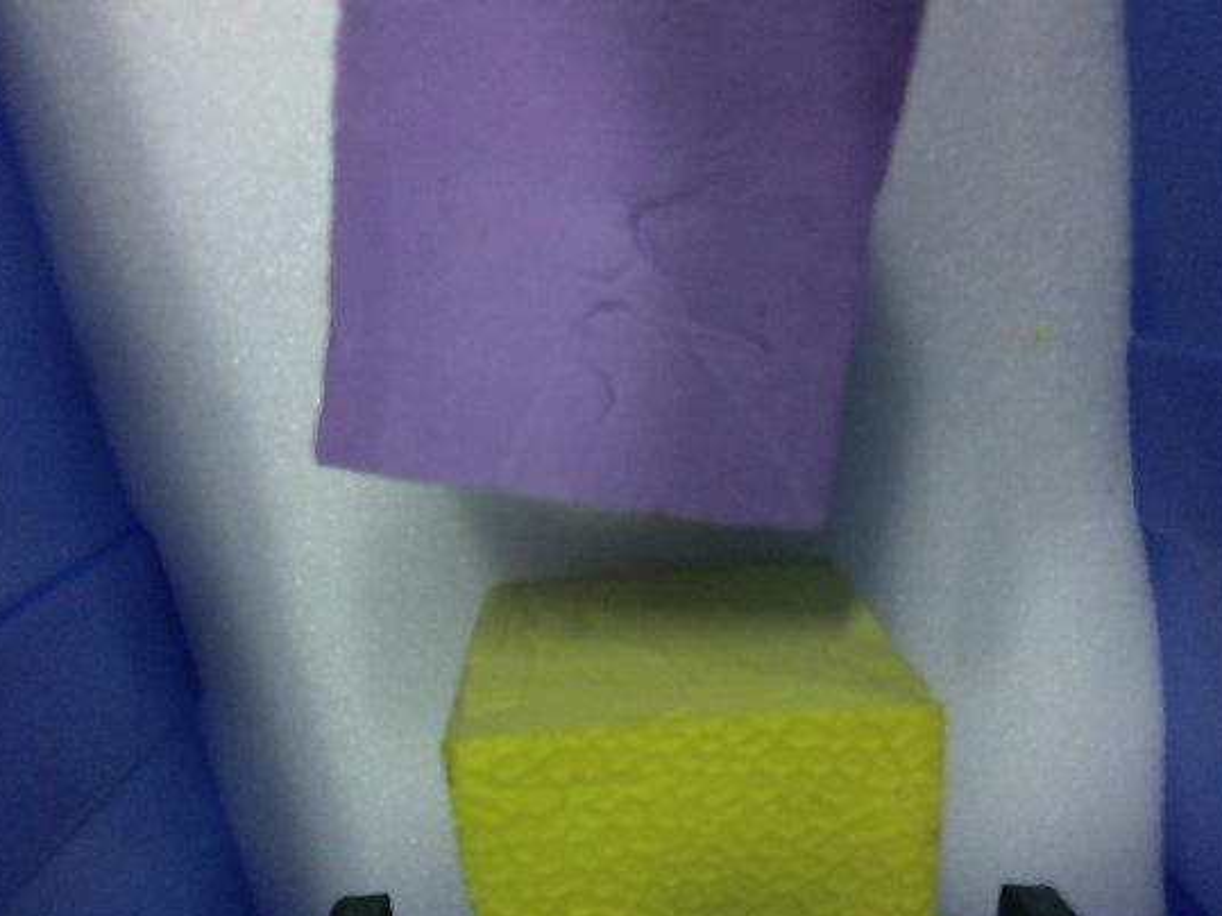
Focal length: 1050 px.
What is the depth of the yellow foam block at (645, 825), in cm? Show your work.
Actual span ≈ 6.4 cm
Edges: (456, 825), (939, 825)
Span in pixels = 939 - 456 = 483 px
Depth = focal length * actual span / span in pixels = 1050 * 6.4 / 483 = 13.9 cm
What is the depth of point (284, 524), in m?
0.192
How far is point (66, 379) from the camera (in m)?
0.178
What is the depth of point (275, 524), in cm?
19.2
